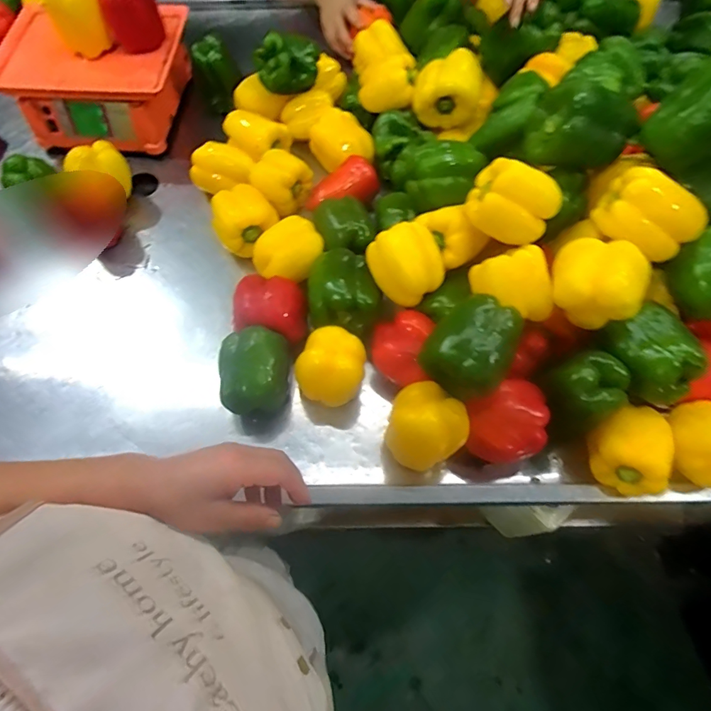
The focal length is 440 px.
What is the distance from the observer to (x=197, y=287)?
683 millimetres

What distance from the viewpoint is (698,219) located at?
0.52m

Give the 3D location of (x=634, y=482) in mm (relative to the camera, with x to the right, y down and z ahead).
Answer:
(310, 142, 512)

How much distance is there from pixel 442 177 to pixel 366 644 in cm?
113.4

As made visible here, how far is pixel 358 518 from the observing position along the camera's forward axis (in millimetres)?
1011

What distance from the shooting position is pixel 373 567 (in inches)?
47.50

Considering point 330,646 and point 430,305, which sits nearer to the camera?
point 430,305

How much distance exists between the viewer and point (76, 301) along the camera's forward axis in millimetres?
666

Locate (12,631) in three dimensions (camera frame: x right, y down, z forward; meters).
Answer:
(-0.148, 0.119, 0.182)

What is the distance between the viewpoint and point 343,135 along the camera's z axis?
30.41 inches

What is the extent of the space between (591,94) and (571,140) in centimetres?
4.9

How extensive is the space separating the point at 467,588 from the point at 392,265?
1028 mm

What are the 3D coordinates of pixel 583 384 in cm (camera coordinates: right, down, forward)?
(25.0, 3.2, 50.4)

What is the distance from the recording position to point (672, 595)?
1.23 m

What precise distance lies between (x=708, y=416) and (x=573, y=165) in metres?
0.33

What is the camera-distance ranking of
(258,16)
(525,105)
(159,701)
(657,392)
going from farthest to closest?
1. (258,16)
2. (525,105)
3. (657,392)
4. (159,701)

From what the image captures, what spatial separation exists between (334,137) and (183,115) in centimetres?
31.3

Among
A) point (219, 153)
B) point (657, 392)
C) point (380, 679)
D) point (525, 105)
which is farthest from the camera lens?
point (380, 679)

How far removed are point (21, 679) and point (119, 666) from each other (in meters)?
0.04

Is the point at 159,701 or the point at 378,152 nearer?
the point at 159,701

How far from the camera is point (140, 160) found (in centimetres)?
78.3

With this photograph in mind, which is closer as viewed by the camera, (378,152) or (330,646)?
(378,152)

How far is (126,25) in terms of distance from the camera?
71.2 cm
